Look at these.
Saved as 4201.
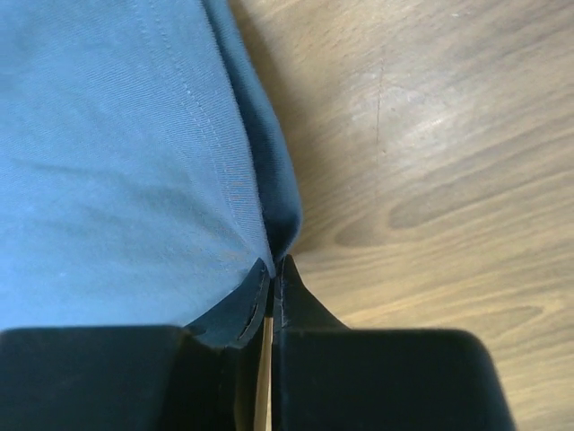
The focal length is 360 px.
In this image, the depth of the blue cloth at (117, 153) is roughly 13.7 cm.
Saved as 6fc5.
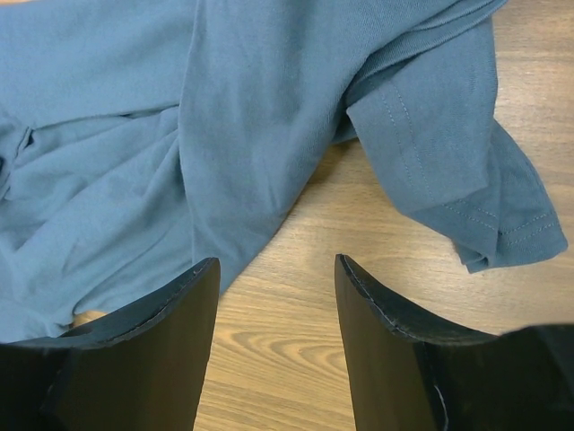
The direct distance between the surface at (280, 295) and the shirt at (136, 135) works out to 14.8 cm.
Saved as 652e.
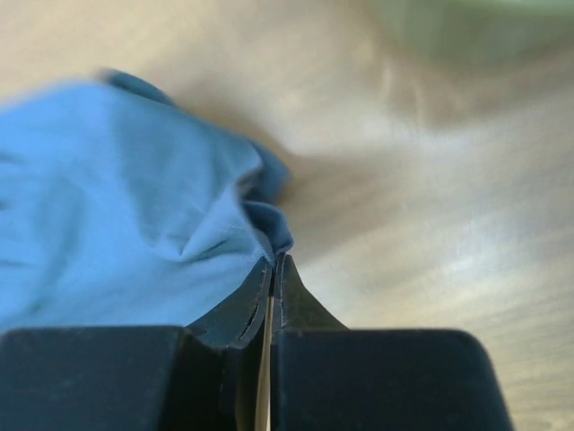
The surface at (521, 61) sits 21.8 cm from the camera.
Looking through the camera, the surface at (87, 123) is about 27.0 cm away.
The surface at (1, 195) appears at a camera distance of 30.9 cm.
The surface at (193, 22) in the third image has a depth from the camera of 26.9 cm.
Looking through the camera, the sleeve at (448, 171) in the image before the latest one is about 16.7 cm away.
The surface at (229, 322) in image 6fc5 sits 26.5 cm from the camera.
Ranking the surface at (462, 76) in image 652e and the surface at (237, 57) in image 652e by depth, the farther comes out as the surface at (237, 57) in image 652e.
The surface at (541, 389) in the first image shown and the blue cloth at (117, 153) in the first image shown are 24.8 cm apart.
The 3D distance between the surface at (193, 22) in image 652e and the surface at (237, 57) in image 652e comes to 4.5 cm.
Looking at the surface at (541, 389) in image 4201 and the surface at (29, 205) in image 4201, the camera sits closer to the surface at (29, 205) in image 4201.
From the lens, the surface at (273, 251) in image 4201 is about 14.9 cm away.
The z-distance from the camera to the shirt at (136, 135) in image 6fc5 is 24.0 cm.
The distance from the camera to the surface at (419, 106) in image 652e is 23.6 cm.
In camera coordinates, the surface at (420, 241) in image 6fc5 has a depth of 21.1 cm.
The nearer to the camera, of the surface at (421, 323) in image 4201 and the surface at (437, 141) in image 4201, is the surface at (437, 141) in image 4201.
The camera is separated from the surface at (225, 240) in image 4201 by 15.3 cm.
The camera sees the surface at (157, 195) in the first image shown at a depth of 14.6 cm.
